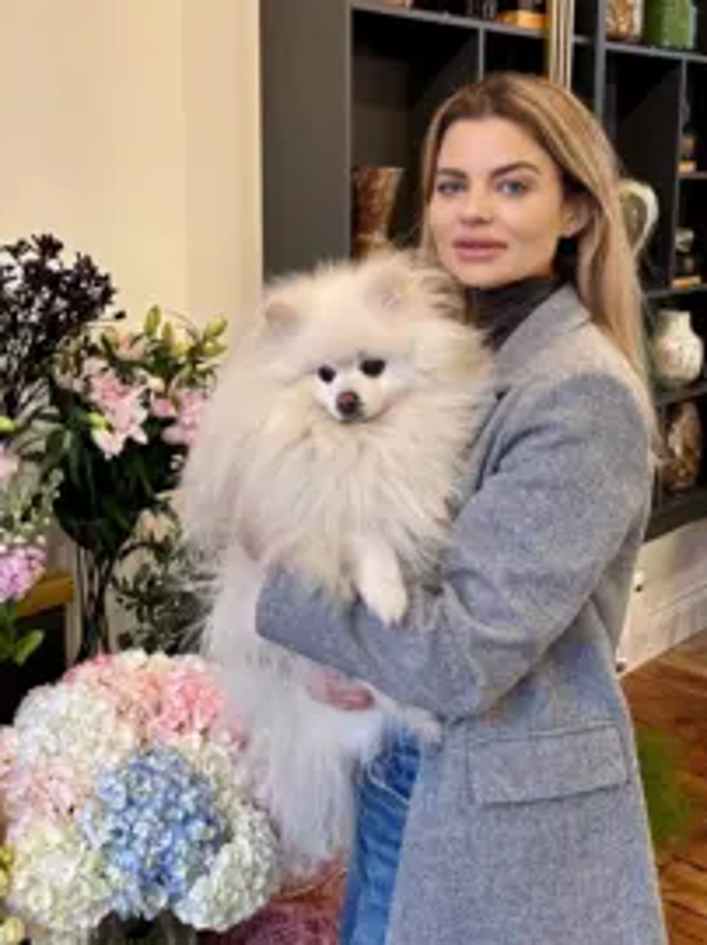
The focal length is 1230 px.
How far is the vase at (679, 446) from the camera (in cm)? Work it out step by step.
Opposite edges: (687, 401), (676, 492)
Physical span ≈ 31.2 cm
Span in the image = √((687 - 676)² + (492 - 401)²) = 92 px
Depth = focal length · physical span / span in the image = 1230 · 31.2 / 92 = 417.1 cm
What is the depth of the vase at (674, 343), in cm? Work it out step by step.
Opposite edges: (676, 309), (676, 387)
Physical span ≈ 24.4 cm
Span in the image = 387 - 309 = 78 px
Depth = focal length · physical span / span in the image = 1230 · 24.4 / 78 = 384.8 cm
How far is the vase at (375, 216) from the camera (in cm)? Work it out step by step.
Opposite edges: (376, 166), (376, 249)
Physical span ≈ 18.0 cm
Span in the image = 249 - 166 = 83 px
Depth = focal length · physical span / span in the image = 1230 · 18.0 / 83 = 266.7 cm
